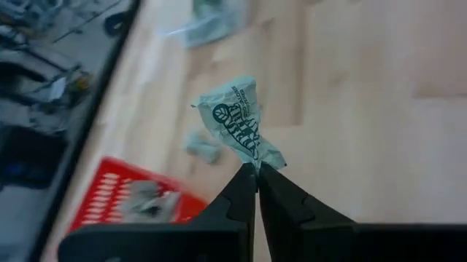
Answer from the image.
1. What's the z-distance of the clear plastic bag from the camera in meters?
0.346
